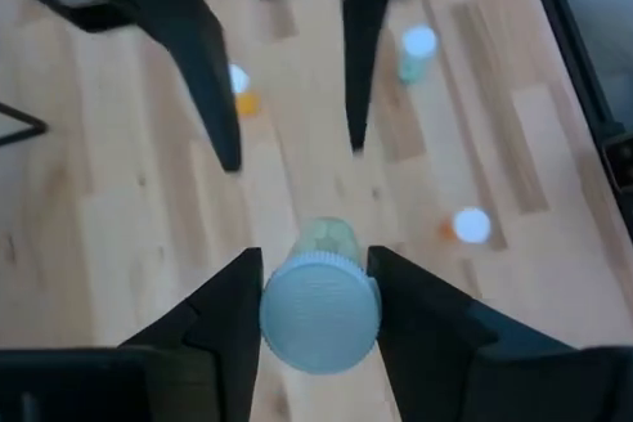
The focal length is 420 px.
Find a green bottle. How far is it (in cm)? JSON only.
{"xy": [319, 309], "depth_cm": 8.8}
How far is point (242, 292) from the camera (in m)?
0.079
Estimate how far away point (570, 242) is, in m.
0.357
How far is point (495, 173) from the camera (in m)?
0.375
